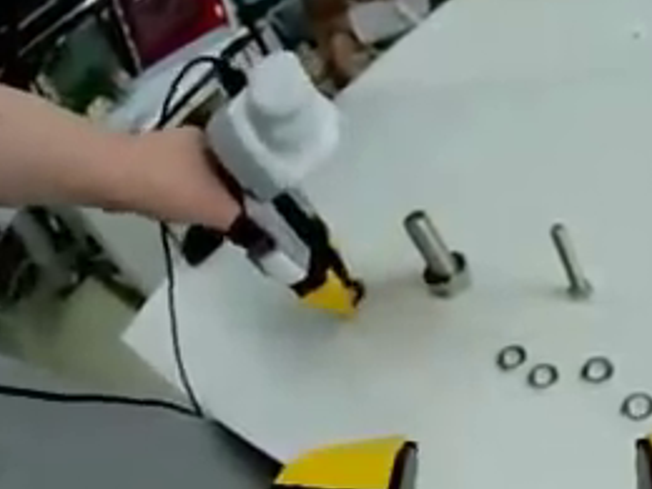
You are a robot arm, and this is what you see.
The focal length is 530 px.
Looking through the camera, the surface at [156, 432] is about 19.1 in away.
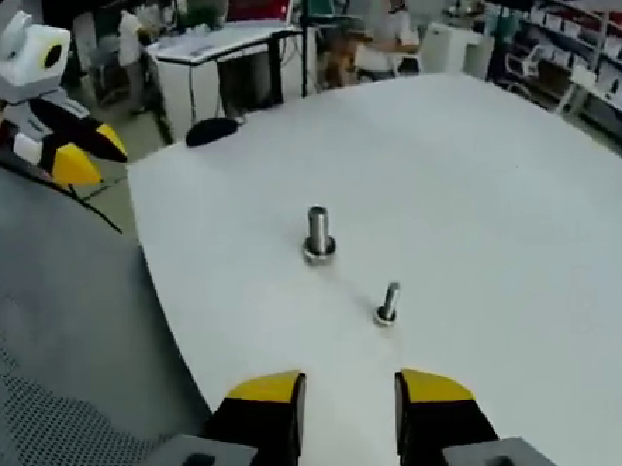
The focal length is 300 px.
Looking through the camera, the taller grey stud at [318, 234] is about 12.1 in away.
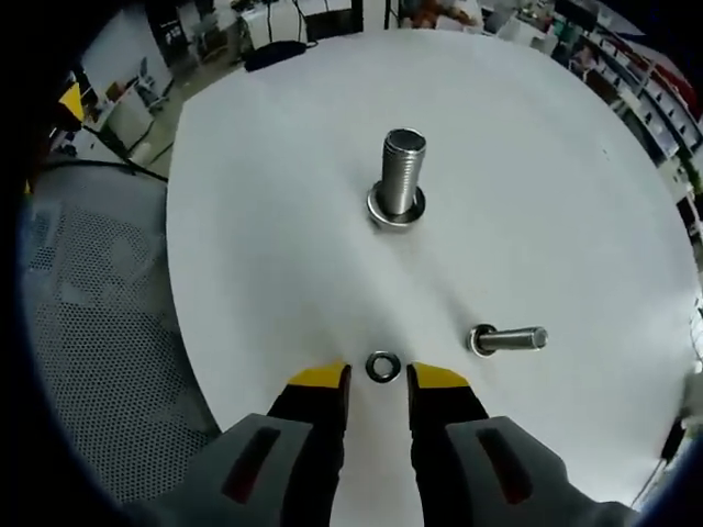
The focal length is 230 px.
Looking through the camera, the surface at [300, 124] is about 7.5 in away.
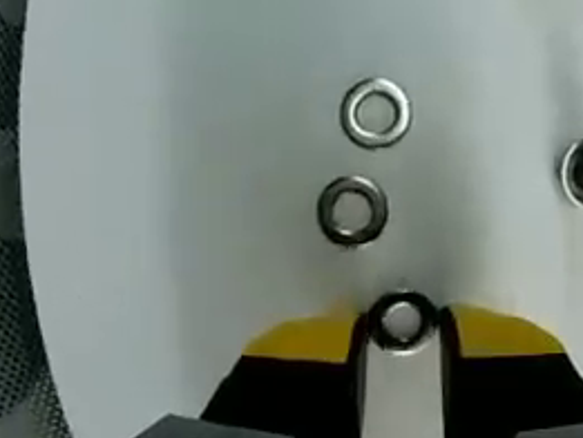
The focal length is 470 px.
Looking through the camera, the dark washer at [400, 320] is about 5.2 in away.
